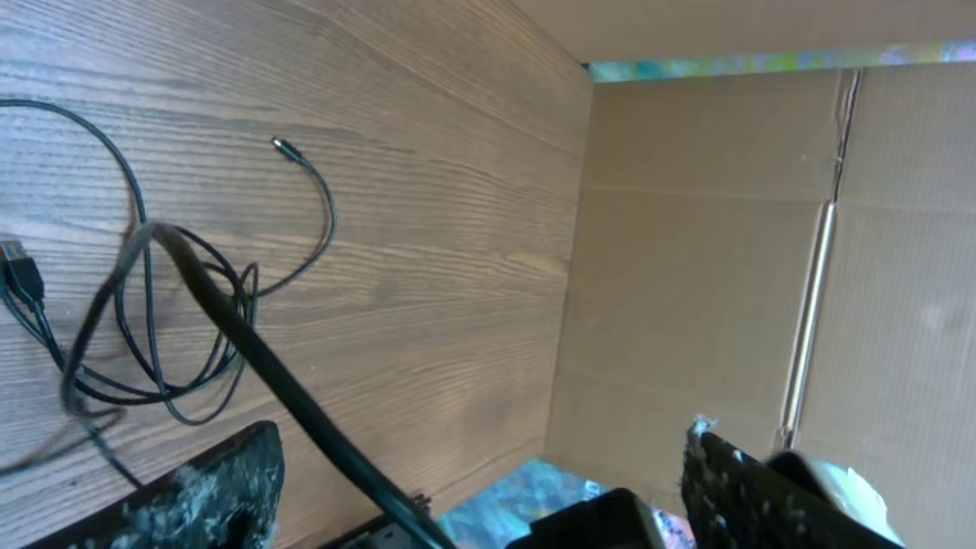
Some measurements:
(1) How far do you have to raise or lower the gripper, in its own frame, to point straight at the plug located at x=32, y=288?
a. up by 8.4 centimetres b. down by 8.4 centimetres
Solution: b
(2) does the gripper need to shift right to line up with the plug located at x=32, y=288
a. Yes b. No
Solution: b
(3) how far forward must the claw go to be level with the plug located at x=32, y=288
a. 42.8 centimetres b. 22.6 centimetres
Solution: b
